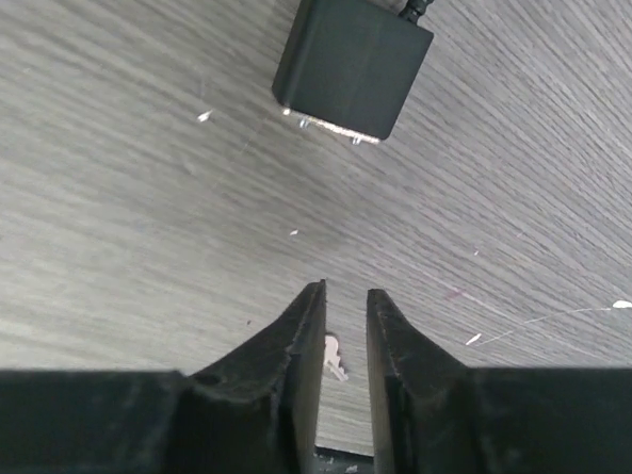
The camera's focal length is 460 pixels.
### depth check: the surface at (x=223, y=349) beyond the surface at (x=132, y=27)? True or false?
True

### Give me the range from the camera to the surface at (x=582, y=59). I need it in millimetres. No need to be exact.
145

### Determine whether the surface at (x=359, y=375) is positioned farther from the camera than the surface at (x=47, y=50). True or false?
True

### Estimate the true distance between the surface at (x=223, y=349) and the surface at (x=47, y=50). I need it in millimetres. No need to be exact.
118

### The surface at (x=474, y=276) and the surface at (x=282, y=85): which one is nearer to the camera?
surface at (x=282, y=85)

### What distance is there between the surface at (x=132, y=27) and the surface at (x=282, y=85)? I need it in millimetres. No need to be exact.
40

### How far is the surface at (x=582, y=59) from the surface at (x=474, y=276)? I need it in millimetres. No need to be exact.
91

